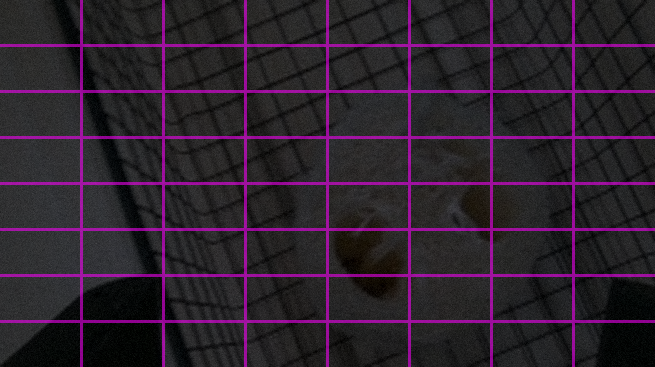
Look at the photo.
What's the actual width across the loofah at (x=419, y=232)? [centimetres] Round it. 6 cm.
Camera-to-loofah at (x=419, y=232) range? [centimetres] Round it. 14 cm.
